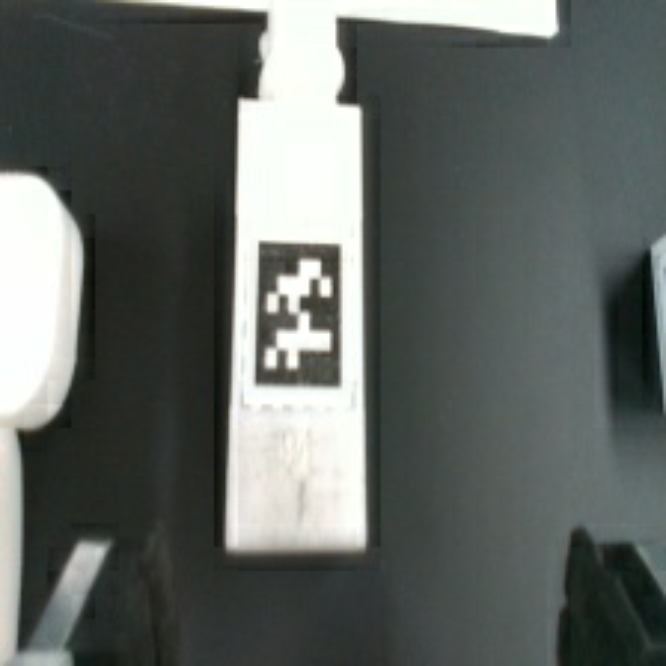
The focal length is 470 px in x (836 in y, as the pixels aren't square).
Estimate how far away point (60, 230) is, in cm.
12.2
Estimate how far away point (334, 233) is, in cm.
11.6
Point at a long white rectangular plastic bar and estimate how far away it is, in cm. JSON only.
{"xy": [307, 447], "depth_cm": 10.6}
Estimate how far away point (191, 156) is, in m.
0.15
